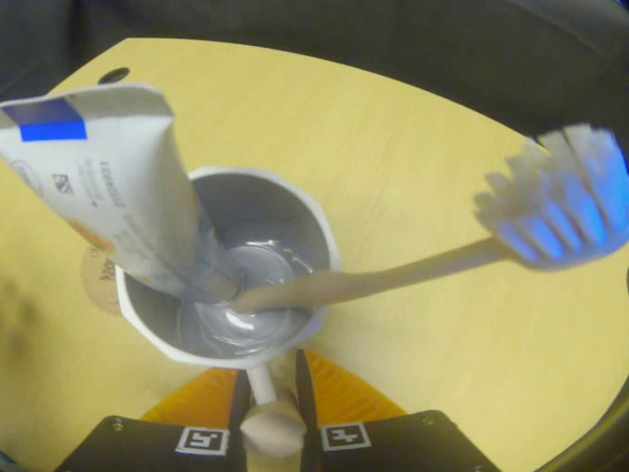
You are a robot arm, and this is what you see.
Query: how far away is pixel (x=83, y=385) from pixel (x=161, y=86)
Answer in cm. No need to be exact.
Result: Roughly 42 cm
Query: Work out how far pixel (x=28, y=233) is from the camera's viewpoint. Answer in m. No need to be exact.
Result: Roughly 0.21 m
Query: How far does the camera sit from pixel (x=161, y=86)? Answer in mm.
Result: Roughly 313 mm
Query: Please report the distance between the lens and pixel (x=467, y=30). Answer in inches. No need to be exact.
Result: Roughly 11 in
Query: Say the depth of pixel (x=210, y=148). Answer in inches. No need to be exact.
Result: Roughly 11 in
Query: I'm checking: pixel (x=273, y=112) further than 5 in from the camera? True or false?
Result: True
